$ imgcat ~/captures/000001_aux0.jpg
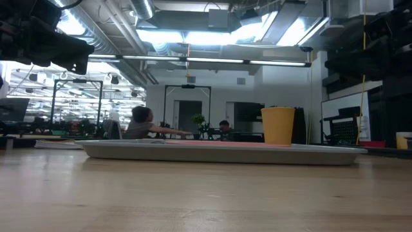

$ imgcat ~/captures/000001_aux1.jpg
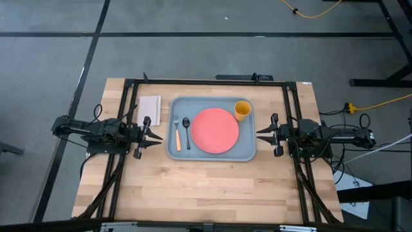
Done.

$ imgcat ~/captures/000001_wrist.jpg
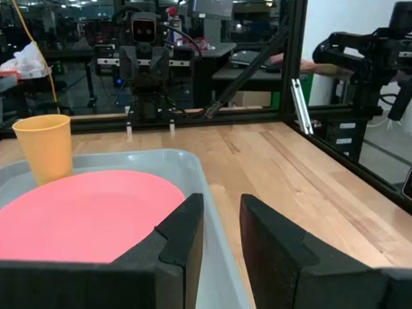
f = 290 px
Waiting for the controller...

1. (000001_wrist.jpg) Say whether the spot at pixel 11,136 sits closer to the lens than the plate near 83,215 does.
no
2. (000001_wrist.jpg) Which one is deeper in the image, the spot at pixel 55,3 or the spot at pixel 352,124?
spot at pixel 55,3
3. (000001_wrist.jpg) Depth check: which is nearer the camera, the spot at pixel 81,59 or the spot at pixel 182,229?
spot at pixel 182,229
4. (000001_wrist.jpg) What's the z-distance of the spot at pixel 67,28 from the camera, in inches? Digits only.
120.6
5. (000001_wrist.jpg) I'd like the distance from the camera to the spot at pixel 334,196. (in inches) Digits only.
18.7
